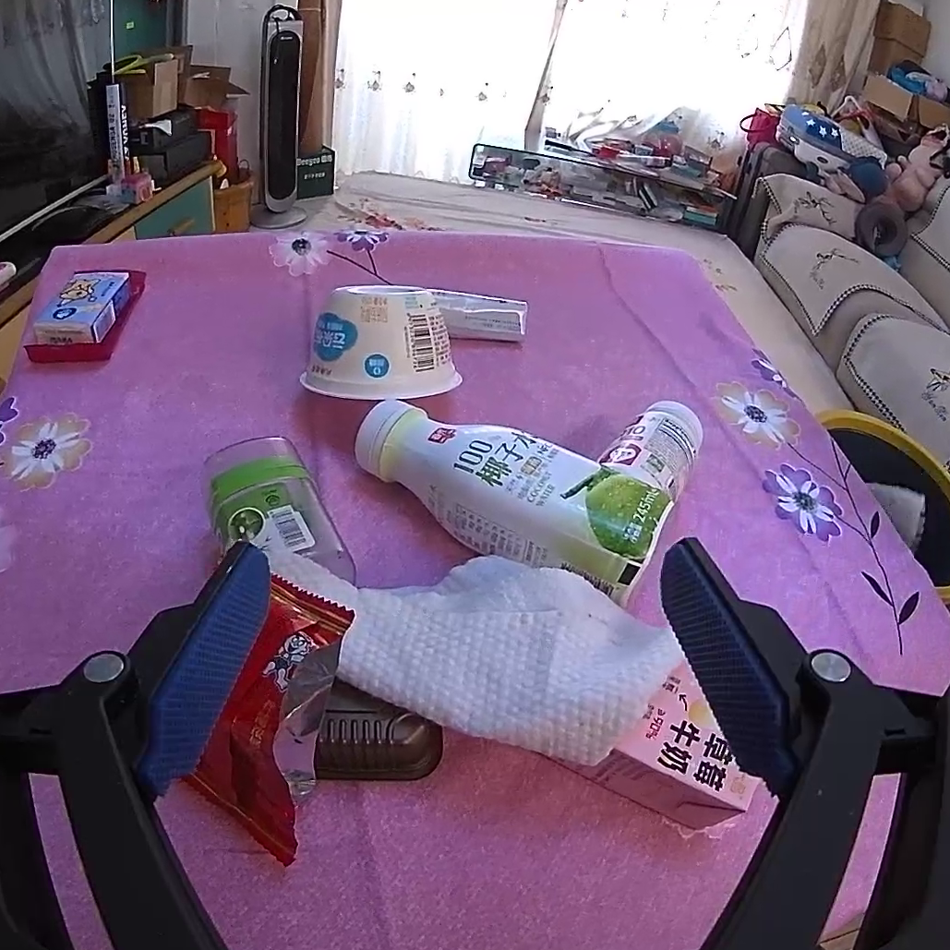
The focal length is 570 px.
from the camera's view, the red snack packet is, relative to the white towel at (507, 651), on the left.
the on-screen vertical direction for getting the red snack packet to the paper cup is up
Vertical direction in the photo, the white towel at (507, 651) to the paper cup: up.
